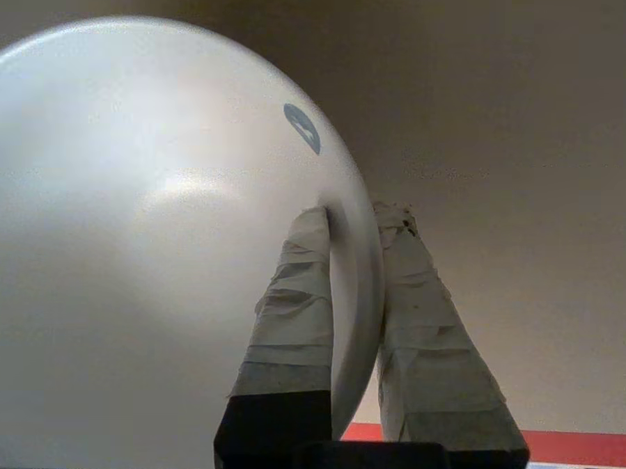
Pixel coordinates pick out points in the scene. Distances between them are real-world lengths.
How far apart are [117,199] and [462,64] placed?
121 mm

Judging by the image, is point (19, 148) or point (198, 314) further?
point (198, 314)

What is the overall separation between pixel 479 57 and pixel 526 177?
40mm

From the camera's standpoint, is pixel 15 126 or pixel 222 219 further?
pixel 222 219

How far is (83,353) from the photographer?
144mm

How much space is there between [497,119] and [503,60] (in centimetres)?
1.9

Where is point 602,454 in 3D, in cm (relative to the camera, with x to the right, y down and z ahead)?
(8.0, 6.1, 12.2)

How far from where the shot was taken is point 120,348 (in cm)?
15.0

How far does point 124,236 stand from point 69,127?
0.042 metres

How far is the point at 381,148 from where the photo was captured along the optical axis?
142mm

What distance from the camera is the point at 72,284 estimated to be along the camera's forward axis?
148mm

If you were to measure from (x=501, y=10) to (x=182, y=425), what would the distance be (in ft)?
0.543

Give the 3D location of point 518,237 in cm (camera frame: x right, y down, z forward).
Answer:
(6.1, 0.1, 13.2)

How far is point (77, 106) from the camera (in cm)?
12.7

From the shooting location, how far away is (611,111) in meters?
0.130

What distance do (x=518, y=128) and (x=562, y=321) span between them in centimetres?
5.8

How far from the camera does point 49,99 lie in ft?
0.400

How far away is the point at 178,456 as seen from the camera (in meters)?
0.135

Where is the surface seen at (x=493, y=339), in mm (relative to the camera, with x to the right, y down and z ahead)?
(53, 31, 130)

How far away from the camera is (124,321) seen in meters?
0.153

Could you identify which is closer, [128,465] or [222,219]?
[128,465]
